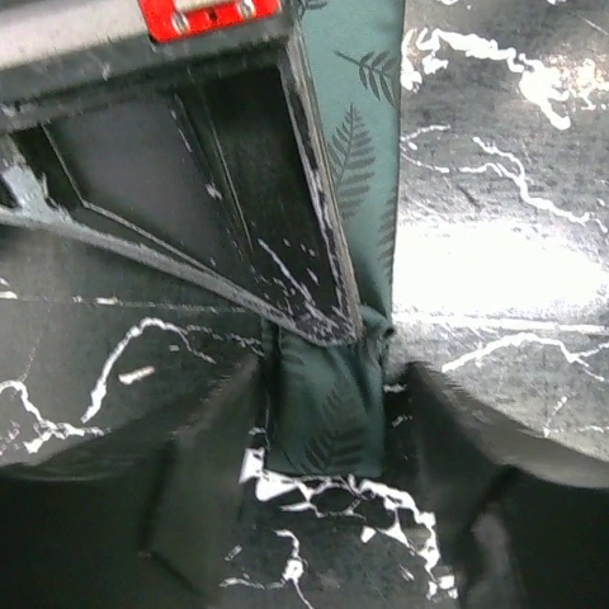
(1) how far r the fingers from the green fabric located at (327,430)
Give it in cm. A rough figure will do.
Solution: 2 centimetres
